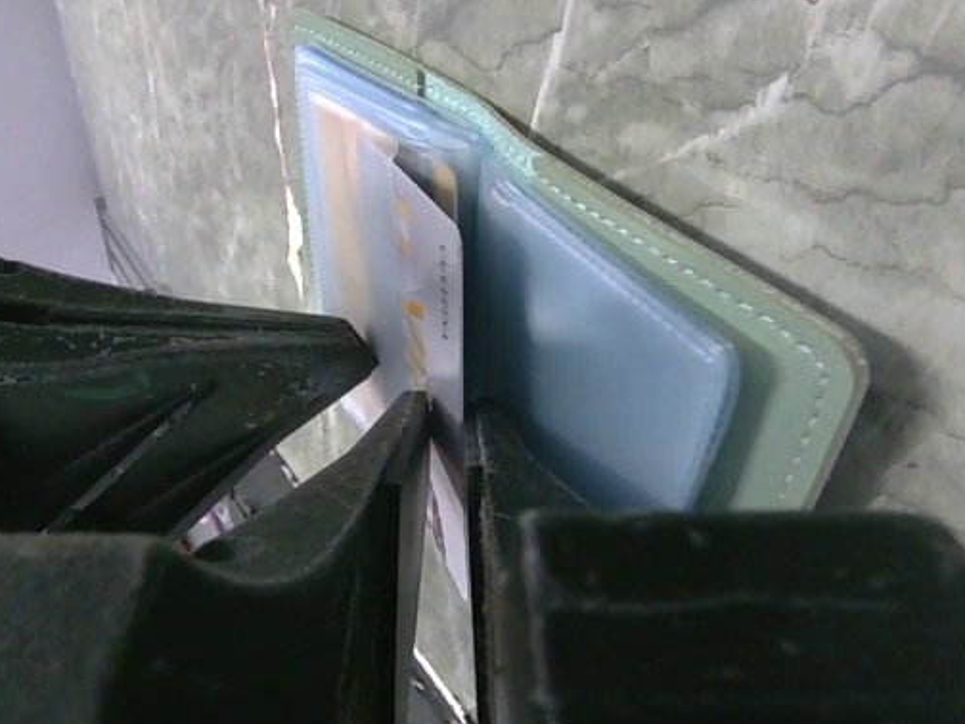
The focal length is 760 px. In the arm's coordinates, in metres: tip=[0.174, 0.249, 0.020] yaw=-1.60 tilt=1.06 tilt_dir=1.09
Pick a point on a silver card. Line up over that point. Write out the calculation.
Silver card: pixel (426, 311)
Where the gripper would land: (476, 396)
Error right in the image ≈ -0.008 m
Error up in the image ≈ 0.018 m
Image right, in the arm's axes = (cos(yaw), sin(yaw)) = (cos(-1.60), sin(-1.60)) = (-0.029, -1.000)
Image up, in the arm's axes = (-sin(yaw), cos(yaw)) = (1.000, -0.029)
Move = error right * image right + error up * image up = -0.008 * (-0.029, -1.000) + 0.018 * (1.000, -0.029) = (0.018, 0.007) m
New position = tip + move = (0.174, 0.249) + (0.018, 0.007) = (0.192, 0.256) m
Length of the move = sqrt(0.018^2 + 0.007^2) = 0.019 m
Lined up already (within 0.02 m)? 0.019 < 0.02, so yes
